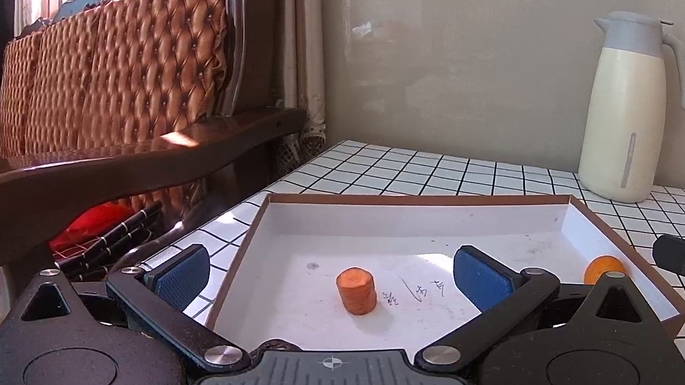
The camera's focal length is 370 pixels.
What does the carrot chunk measure across (mm)? Just the number. 27
